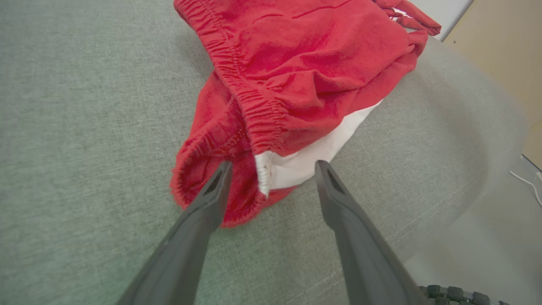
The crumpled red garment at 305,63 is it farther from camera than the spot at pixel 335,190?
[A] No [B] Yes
[B]
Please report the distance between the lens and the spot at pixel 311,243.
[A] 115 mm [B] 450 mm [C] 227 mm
[A]
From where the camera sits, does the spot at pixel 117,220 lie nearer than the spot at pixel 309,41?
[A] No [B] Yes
[B]
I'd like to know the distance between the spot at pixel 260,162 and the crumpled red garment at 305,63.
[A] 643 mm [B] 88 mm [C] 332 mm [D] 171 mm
[B]
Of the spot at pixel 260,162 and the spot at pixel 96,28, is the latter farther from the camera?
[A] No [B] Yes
[B]
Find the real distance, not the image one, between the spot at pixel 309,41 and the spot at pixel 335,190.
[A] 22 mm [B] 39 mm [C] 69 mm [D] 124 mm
[D]
